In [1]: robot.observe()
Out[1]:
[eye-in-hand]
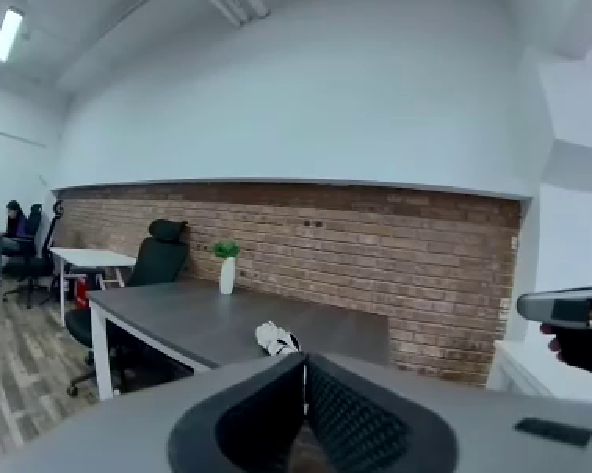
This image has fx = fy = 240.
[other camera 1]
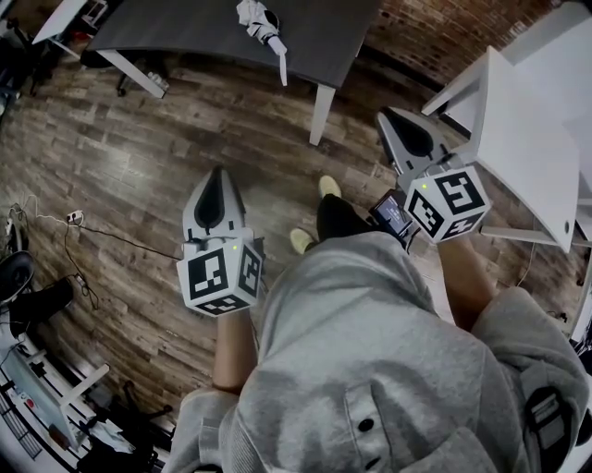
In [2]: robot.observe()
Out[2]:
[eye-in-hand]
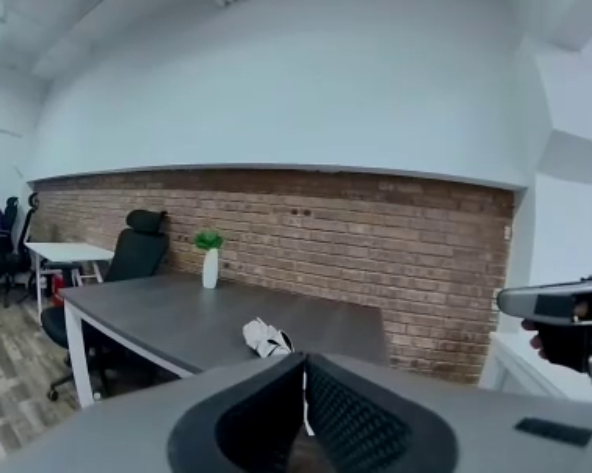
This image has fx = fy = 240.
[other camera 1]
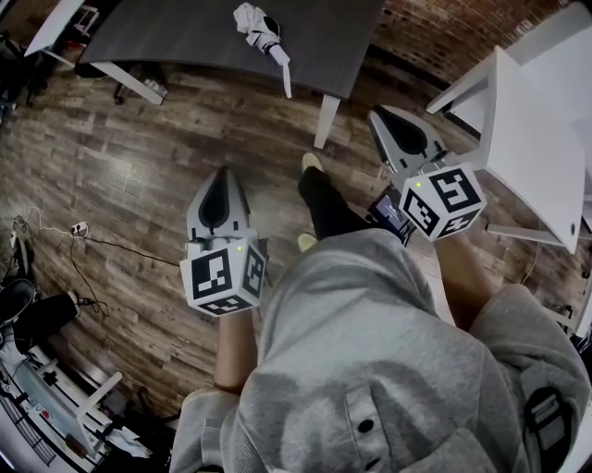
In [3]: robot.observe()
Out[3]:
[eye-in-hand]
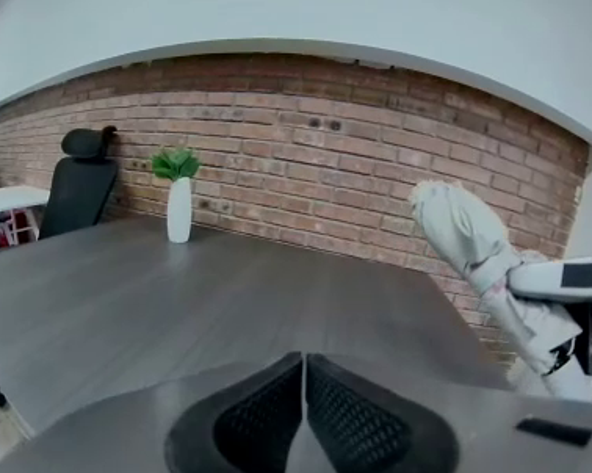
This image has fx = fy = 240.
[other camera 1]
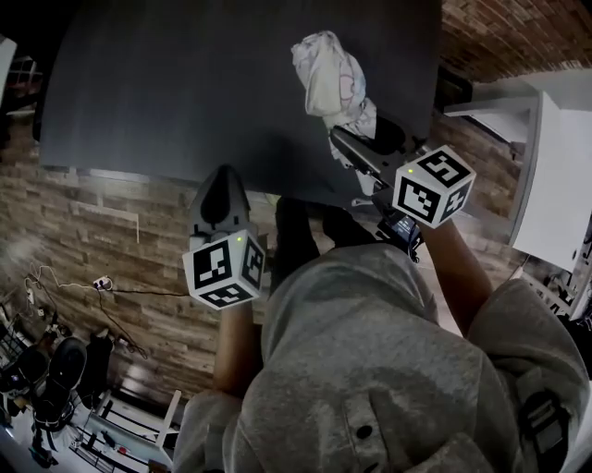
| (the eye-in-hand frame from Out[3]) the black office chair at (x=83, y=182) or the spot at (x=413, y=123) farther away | the black office chair at (x=83, y=182) |
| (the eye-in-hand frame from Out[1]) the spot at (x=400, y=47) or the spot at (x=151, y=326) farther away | the spot at (x=400, y=47) |
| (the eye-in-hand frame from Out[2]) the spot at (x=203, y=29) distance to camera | 1.408 m |
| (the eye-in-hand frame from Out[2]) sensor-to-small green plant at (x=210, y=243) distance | 1.152 m |
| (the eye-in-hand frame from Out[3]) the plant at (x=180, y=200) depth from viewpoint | 0.670 m |
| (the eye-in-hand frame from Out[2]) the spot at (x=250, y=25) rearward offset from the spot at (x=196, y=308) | 0.436 m |
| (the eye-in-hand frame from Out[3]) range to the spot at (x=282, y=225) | 0.865 m |
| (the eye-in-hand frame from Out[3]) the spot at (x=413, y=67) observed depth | 0.612 m |
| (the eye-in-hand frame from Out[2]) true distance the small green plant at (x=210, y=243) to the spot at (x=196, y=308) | 0.388 m |
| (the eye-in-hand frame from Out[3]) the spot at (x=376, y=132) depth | 0.733 m |
